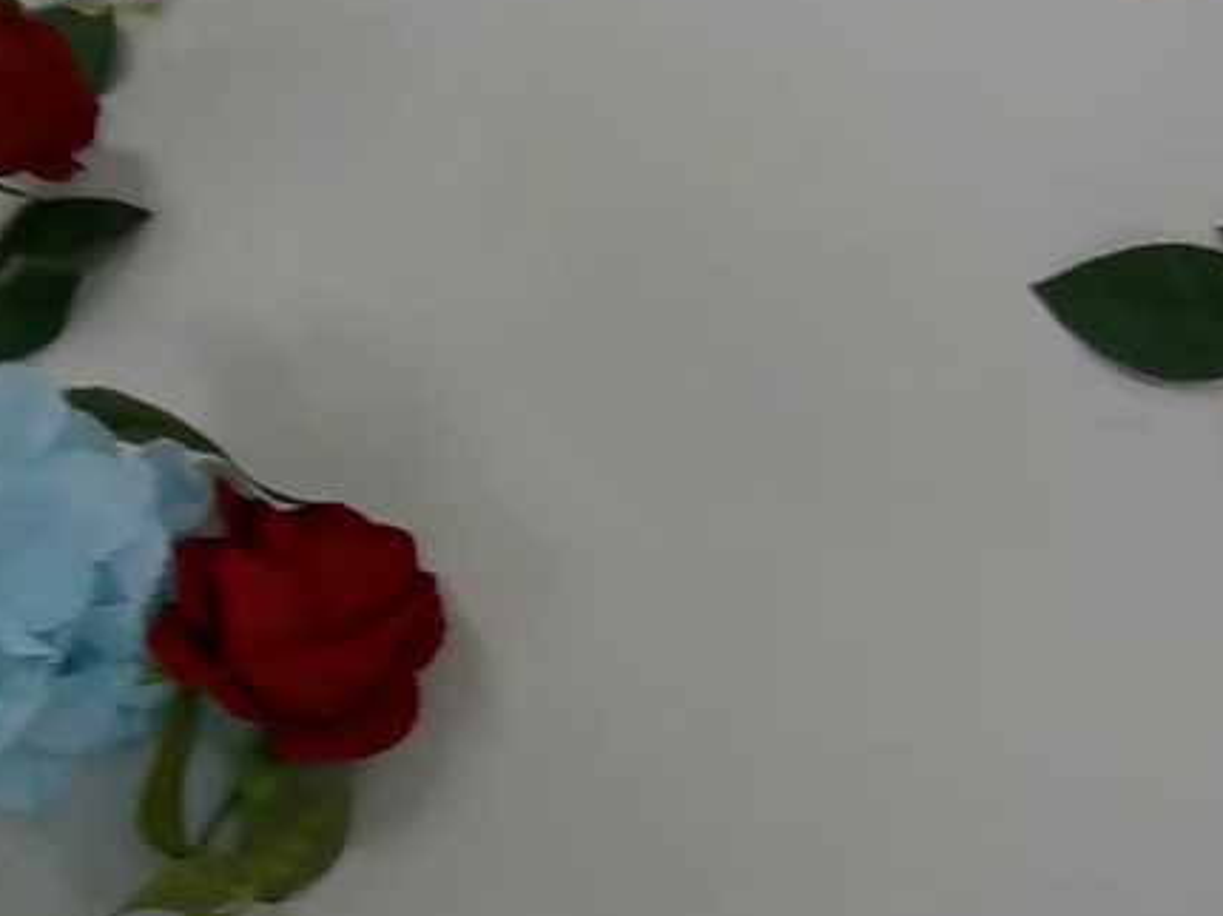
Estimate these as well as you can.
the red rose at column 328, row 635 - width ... 78 mm
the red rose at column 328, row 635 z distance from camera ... 336 mm
